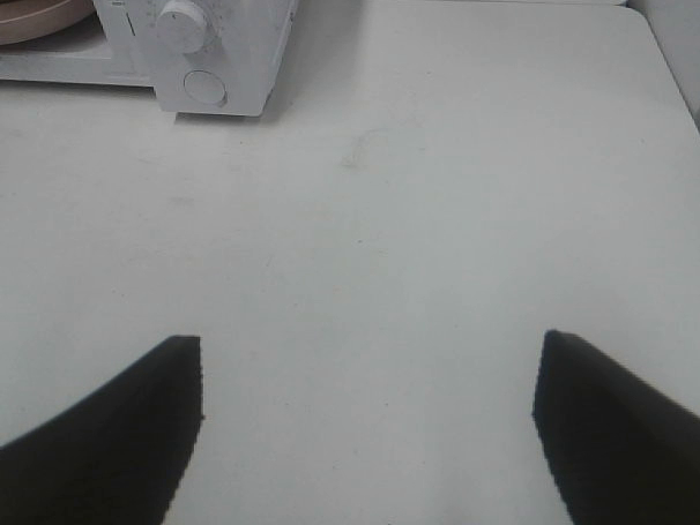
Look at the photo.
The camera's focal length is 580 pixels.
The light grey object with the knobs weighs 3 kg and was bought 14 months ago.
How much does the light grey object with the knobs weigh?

3 kg

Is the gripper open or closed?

The gripper is open, with a wide gap between its two fingers.

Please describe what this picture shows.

Two dark, blurry gripper fingers reach over a mostly empty pale surface, with part of a light grey object with round knobs and a brownish round item at the top left.

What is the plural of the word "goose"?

The plural of "goose" is "geese".

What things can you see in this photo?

There is a pale flat surface, part of a light grey appliance-like object with round knobs, part of a brownish round object, and two dark gripper fingers.

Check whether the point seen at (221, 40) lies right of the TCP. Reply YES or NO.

NO

